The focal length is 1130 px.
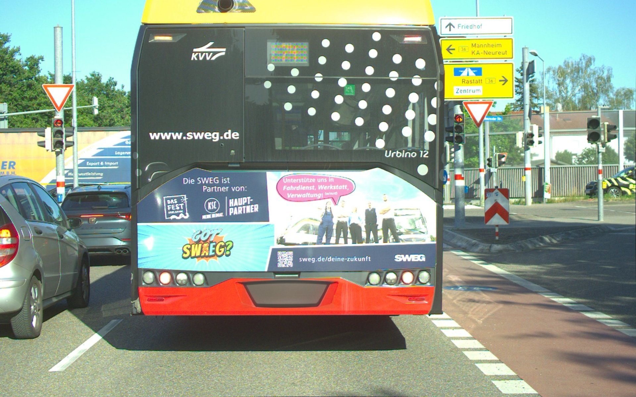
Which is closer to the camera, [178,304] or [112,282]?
[178,304]

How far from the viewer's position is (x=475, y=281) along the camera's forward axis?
16.7 m

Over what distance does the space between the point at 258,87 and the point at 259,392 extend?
2451 mm

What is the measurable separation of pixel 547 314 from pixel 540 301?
1388mm

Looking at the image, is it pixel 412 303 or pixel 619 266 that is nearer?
pixel 412 303

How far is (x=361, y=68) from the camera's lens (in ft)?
29.5

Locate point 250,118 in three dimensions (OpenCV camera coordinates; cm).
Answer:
(-52, -60, 900)

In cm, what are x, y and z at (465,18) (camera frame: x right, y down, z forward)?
(403, -472, 3063)

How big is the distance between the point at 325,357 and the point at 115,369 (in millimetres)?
1785

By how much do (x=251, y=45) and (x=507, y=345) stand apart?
3.63 m

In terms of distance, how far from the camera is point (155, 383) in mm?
8451

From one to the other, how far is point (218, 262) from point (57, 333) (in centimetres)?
315

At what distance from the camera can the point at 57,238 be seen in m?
11.5

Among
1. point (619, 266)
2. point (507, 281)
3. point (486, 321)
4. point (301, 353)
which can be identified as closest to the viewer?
point (301, 353)

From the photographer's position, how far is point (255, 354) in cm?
980

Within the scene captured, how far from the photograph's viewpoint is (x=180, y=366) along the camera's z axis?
30.3 ft

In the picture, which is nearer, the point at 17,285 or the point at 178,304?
the point at 178,304

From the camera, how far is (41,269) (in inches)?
423

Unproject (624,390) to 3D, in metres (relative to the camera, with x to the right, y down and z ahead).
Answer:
(2.24, 1.42, 8.22)

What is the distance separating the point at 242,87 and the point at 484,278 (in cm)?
896

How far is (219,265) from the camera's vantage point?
29.7 ft

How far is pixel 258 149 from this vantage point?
356 inches

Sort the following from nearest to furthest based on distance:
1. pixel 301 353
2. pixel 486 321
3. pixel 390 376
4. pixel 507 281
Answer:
pixel 390 376 < pixel 301 353 < pixel 486 321 < pixel 507 281
